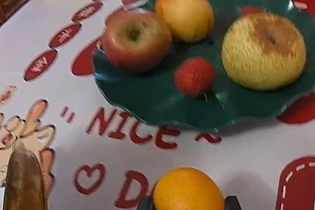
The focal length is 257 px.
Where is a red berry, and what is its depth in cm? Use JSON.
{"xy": [193, 76], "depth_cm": 20.4}
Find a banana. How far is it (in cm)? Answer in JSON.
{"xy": [23, 196], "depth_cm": 13.6}
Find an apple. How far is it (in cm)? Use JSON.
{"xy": [137, 41], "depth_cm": 21.8}
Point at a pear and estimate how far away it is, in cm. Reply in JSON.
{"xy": [265, 51], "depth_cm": 17.7}
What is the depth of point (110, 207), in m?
0.186
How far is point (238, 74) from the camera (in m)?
0.199
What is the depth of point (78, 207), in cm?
19.0
